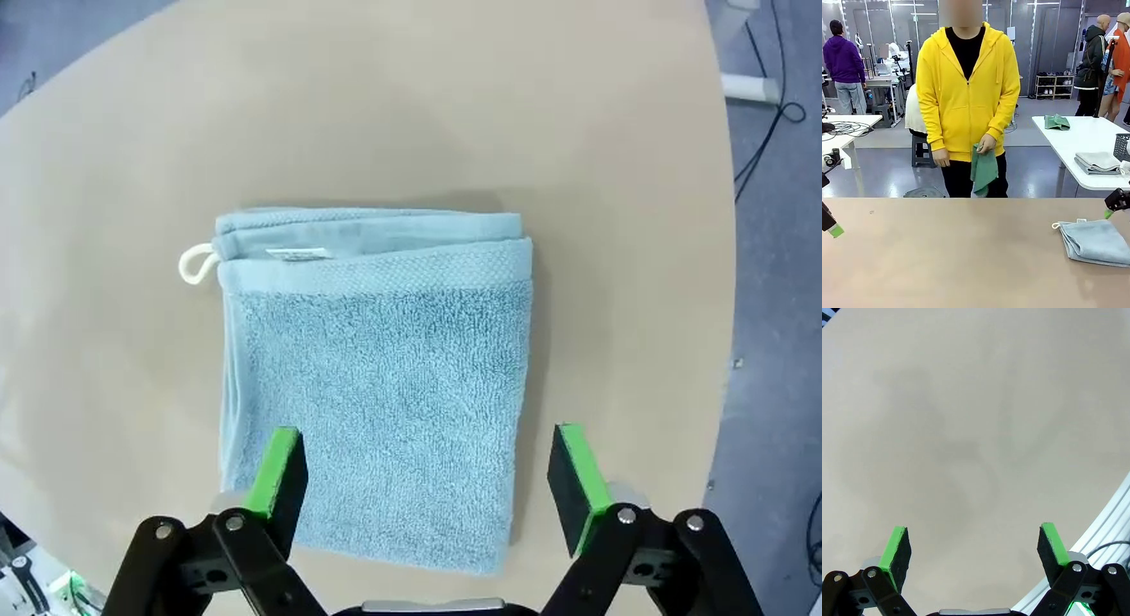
[request] Please compute the straight-line distance between the spot at (512, 296) and the pale blue terry towel at (372, 384). Use a full sentence.
[reply] The segment joining the spot at (512, 296) and the pale blue terry towel at (372, 384) has a length of 3.3 inches.
[request] Which of the two, the spot at (512, 296) or the pale blue terry towel at (372, 384), is further from the camera? Use a full sentence.
[reply] Depth comparison of the spot at (512, 296) and the pale blue terry towel at (372, 384): the farther is the pale blue terry towel at (372, 384).
[request] the depth at the spot at (136, 129)? Use a full sentence.
[reply] From where the picture was taken, the spot at (136, 129) is about 11.3 inches away.
[request] The spot at (585, 139): more than 3.7 inches from the lens or not?
[reply] Yes
[request] Between the spot at (148, 265) and the spot at (521, 159), what's closest to the camera? Use a full sentence.
[reply] In the depth comparison of the spot at (148, 265) and the spot at (521, 159), the closer one is the spot at (521, 159).
